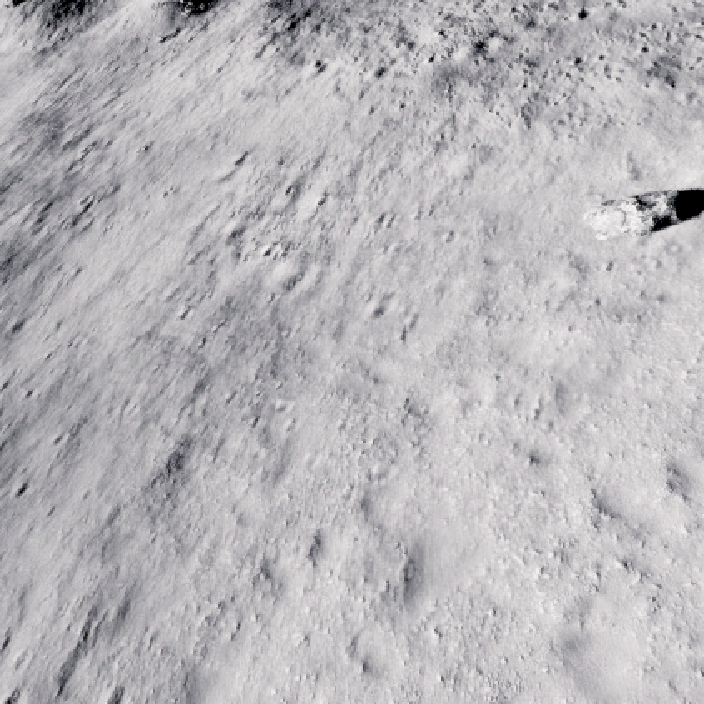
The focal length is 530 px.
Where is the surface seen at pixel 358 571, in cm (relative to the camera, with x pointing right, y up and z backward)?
(11, -369, -901)

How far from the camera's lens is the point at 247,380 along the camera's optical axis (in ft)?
46.1

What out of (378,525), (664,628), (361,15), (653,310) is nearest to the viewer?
(664,628)

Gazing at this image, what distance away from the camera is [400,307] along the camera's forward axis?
1347 centimetres

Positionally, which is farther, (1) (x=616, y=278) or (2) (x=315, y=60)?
(2) (x=315, y=60)

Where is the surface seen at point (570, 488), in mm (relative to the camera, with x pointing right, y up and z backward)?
(3403, -2127, -8373)

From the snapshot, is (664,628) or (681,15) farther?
(681,15)

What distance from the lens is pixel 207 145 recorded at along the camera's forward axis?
25875 millimetres

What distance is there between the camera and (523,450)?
9.23 meters

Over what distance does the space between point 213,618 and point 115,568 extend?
117 inches

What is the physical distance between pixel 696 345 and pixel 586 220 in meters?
4.70

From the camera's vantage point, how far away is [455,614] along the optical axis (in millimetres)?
7795

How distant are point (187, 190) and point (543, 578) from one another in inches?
838

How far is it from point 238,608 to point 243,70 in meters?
31.3

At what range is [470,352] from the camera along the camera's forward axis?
11514 millimetres

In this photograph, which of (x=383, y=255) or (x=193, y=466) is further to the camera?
(x=383, y=255)

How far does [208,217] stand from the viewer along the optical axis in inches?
830

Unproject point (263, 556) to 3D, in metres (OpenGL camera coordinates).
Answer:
(-1.67, -3.87, -10.11)

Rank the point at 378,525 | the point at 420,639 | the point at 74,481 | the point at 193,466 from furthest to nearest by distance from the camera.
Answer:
the point at 74,481 → the point at 193,466 → the point at 378,525 → the point at 420,639

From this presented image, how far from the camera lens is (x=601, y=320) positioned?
1048cm

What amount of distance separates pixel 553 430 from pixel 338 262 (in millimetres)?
8773

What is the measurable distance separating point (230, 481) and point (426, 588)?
527cm

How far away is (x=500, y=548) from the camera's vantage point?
26.9ft
